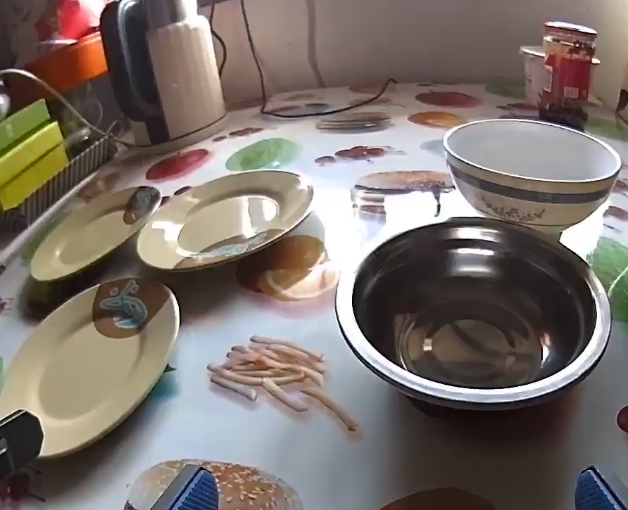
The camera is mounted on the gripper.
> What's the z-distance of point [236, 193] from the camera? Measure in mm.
385mm, roughly.
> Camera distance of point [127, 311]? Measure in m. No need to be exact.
About 0.28m.
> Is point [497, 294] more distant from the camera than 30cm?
no
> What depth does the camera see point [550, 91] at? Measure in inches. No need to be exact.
Its depth is about 18in.
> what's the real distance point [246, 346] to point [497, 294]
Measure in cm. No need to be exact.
Somewhere around 14cm.
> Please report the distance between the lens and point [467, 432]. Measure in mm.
Its depth is about 169mm.
